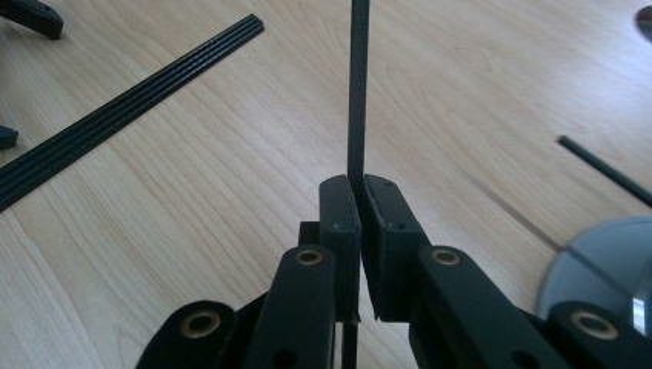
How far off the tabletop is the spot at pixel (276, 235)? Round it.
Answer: 0 cm
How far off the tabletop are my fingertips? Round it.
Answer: 8 cm
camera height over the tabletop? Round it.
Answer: 19 cm
